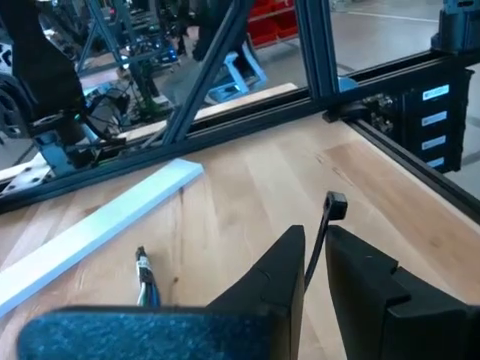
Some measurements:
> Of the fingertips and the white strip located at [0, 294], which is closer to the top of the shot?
the fingertips
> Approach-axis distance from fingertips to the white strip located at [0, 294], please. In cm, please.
12.5 centimetres
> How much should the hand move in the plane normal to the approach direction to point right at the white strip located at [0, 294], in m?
left: 0.250 metres and down: 0.126 metres
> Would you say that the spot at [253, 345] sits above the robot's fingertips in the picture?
no
